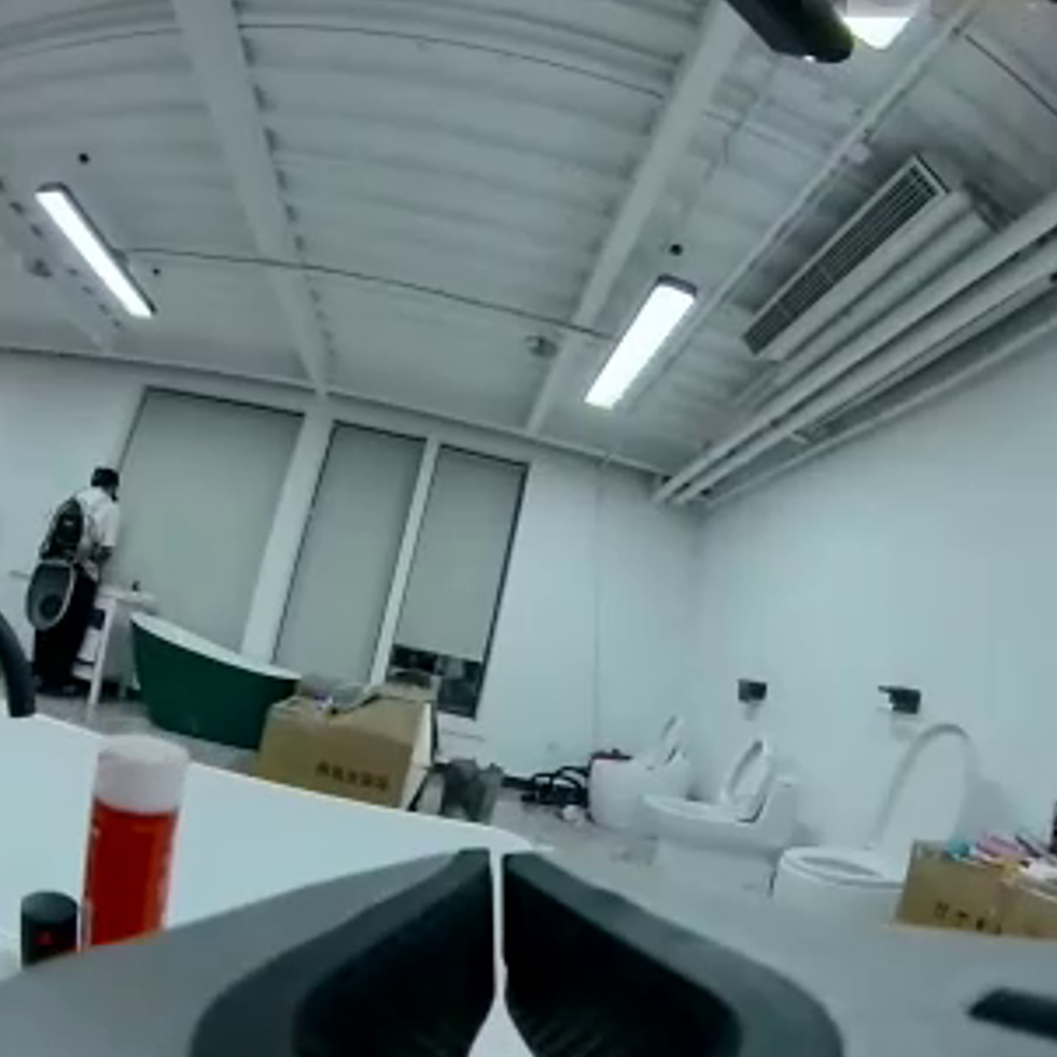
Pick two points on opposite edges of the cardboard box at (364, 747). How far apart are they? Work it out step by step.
Physical span ≈ 84.2 cm
Edges: (260, 747), (428, 747)
Span in the image = 428 - 260 = 168 px
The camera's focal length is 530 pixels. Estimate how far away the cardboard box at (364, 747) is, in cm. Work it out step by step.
Depth = focal length · physical span / span in the image = 530 · 84.2 / 168 = 265.6 cm
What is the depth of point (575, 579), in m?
4.289
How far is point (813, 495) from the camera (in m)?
2.991
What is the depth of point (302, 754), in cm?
248.0
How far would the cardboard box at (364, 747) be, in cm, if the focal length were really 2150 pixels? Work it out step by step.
Depth = focal length · physical span / span in the image = 2150 · 84.2 / 168 = 1077.6 cm
